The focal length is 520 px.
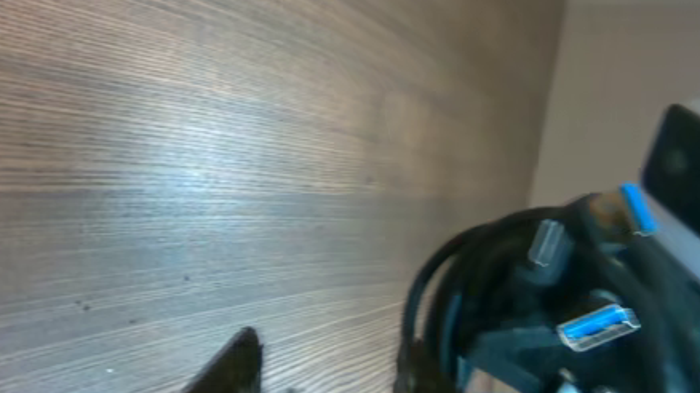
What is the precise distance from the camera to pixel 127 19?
10.08 inches

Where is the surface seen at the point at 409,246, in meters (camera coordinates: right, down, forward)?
(0.065, 0.055, 0.576)

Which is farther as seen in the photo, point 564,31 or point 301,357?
point 564,31

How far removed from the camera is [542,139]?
92.4 cm

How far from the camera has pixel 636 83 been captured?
0.846 m

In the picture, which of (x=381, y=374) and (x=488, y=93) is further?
(x=488, y=93)

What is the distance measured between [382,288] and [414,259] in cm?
6.7

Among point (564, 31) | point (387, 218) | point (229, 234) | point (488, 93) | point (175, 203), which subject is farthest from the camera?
point (564, 31)

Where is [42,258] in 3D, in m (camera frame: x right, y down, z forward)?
(-0.148, 0.030, 0.246)

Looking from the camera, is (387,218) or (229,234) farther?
(387,218)

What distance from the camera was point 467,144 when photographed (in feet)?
2.141

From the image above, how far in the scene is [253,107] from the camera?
34.0cm

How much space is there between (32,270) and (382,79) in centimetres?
31.7

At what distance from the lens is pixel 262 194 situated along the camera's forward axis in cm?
36.6

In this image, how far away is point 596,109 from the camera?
87.7 centimetres

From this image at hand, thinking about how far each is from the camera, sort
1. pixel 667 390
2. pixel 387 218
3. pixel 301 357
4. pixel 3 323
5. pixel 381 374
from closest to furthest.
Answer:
pixel 667 390
pixel 3 323
pixel 301 357
pixel 387 218
pixel 381 374

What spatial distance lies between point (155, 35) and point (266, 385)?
0.909 ft

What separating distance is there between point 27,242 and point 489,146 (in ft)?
1.958

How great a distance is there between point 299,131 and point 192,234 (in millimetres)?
113

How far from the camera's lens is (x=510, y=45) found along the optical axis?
2.330 ft

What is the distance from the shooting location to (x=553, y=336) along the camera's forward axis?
17.4 cm

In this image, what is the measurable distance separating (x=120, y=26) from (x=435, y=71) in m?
0.359

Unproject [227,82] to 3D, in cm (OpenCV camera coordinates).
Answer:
(-7.6, -7.1, 31.9)
